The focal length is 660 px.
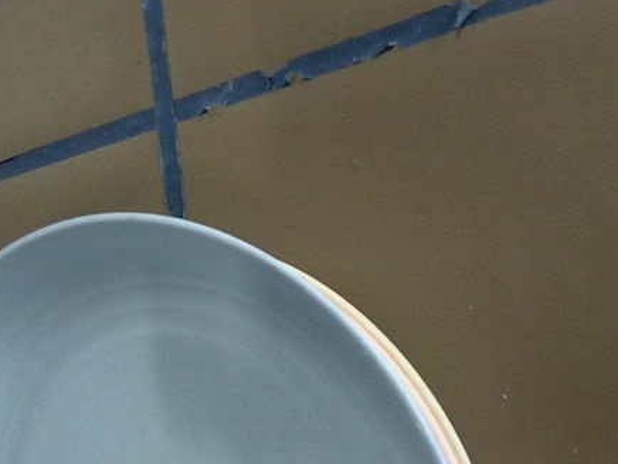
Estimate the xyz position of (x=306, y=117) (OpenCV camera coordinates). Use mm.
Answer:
(-1, -43, 245)

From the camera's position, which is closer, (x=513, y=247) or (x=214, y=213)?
(x=513, y=247)

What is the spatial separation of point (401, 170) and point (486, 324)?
0.195ft

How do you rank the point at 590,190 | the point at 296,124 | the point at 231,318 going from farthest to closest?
the point at 296,124 → the point at 231,318 → the point at 590,190

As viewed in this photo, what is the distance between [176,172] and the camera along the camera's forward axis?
26.6 cm

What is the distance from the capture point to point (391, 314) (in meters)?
0.223

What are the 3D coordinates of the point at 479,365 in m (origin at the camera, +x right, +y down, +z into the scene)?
(0.056, 0.043, 0.212)

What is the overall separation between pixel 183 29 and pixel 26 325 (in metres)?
0.134

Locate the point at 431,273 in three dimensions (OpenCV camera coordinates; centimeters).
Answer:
(4.1, 1.4, 22.1)

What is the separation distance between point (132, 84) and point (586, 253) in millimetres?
194

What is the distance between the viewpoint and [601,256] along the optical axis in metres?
0.200

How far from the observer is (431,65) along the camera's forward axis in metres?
0.227

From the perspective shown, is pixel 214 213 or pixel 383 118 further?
pixel 214 213

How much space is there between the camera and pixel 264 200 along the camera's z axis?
24.7 cm

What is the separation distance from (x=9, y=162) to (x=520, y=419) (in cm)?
25.4

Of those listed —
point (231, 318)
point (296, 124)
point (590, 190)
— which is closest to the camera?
point (590, 190)

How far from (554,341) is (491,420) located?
33mm

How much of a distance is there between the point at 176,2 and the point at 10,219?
0.128 metres

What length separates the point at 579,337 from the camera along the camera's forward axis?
0.662 feet

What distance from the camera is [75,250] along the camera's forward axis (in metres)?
0.230

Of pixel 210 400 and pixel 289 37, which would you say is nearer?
pixel 210 400

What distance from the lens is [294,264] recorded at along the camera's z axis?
0.236 metres

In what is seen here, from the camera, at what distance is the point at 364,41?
0.237 metres
